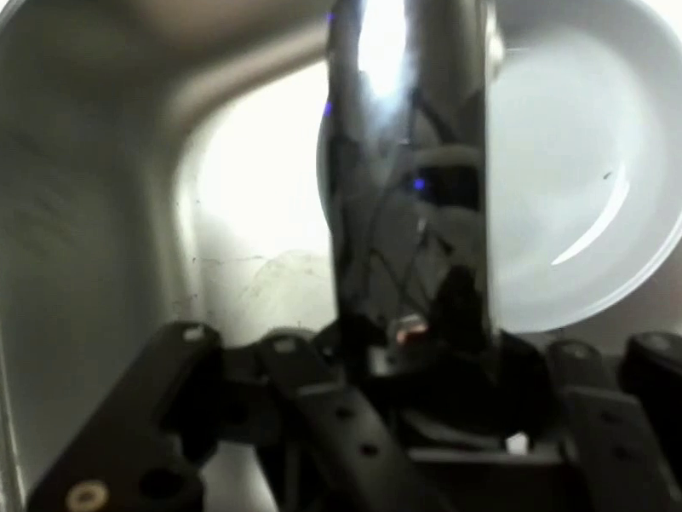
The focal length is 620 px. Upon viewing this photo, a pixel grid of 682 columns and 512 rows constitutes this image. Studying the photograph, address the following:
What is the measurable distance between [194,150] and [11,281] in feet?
0.542

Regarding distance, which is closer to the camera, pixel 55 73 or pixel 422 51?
pixel 422 51

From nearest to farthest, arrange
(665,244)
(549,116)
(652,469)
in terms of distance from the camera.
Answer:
(652,469) → (665,244) → (549,116)

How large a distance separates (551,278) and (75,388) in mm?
277

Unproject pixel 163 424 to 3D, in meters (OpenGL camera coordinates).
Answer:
(-0.028, -0.027, -0.097)

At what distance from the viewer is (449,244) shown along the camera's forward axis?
0.131 m

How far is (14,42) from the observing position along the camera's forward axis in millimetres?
329

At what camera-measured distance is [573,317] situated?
319 mm

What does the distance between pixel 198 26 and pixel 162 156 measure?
3.68 inches

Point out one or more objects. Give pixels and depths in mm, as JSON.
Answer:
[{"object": "rectangular steel sink", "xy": [75, 190], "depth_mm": 380}]

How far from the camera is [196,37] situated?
0.406 metres

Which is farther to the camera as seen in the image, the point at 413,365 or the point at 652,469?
the point at 413,365

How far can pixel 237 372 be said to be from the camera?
114mm

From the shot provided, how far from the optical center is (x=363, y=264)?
13.3cm

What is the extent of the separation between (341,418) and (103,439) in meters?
0.037

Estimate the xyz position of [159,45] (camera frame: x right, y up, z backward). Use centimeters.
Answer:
(-11.9, 13.9, -40.0)

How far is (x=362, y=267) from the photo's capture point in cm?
13.3

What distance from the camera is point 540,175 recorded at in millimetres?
378
